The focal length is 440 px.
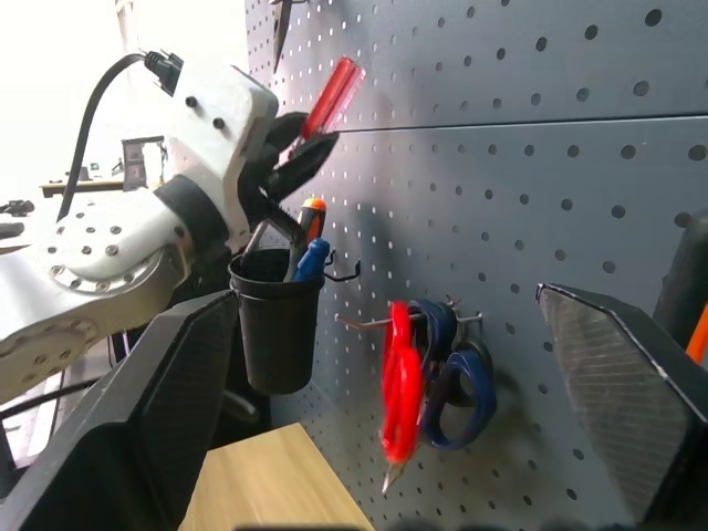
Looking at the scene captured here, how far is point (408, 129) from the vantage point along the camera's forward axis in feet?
0.995

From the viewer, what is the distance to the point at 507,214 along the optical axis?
0.234 m

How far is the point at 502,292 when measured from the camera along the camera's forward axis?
24.3 centimetres

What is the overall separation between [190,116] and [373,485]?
1.273 feet

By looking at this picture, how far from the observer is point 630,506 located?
7.2cm

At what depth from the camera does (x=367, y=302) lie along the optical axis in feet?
1.295

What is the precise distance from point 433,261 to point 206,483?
16.22 inches

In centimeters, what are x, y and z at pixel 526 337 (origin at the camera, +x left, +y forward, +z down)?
(-9.5, 23.3, 3.9)

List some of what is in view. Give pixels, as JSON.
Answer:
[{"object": "black cup", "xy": [274, 322]}]

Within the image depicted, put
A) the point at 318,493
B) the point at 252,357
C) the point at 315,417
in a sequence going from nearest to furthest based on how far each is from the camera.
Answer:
the point at 252,357 < the point at 318,493 < the point at 315,417

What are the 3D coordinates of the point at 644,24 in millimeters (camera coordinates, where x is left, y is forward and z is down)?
(-113, 165, -92)

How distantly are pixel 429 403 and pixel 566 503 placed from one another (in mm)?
89

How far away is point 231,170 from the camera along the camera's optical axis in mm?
218

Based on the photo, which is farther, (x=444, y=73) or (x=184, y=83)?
(x=444, y=73)

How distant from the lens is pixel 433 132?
0.279 m

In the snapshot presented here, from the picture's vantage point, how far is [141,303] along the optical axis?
21.7cm

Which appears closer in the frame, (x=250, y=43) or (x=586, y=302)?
(x=586, y=302)

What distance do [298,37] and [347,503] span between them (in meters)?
0.502
